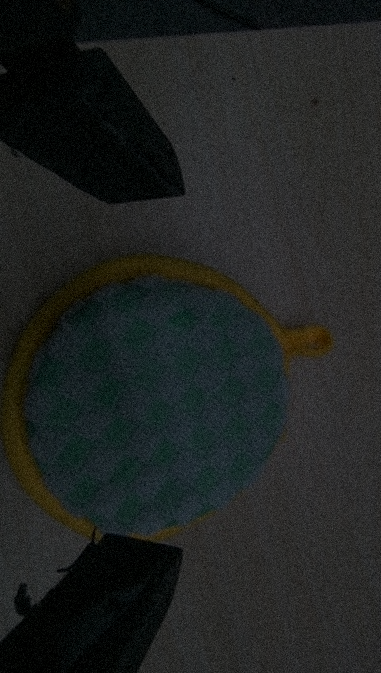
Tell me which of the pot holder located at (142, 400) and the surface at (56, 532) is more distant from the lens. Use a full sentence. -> Between the pot holder located at (142, 400) and the surface at (56, 532), the one lying at greater depth is the surface at (56, 532).
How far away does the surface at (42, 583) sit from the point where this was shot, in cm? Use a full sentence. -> From the look of it, the surface at (42, 583) is 15.6 cm from the camera.
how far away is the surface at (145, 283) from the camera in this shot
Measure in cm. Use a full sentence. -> The surface at (145, 283) lies at roughly 13.1 cm from the camera.
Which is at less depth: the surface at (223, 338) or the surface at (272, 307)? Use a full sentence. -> The surface at (223, 338) and the surface at (272, 307) differ in depth, and the closer of them is the surface at (223, 338).
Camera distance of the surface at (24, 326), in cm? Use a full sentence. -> In this image, the depth of the surface at (24, 326) is roughly 14.4 cm.
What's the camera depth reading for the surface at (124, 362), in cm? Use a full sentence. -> The camera depth at the surface at (124, 362) is 12.9 cm.
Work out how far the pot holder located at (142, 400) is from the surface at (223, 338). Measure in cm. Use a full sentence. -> Going straight from the pot holder located at (142, 400) to the surface at (223, 338) covers 4.1 cm.
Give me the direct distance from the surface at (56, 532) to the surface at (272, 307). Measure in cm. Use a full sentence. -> A straight line from the surface at (56, 532) to the surface at (272, 307) would be 14.8 cm long.
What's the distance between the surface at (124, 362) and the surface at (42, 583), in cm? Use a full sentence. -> Taking depth into account, the surface at (124, 362) and the surface at (42, 583) are 11.5 cm apart.
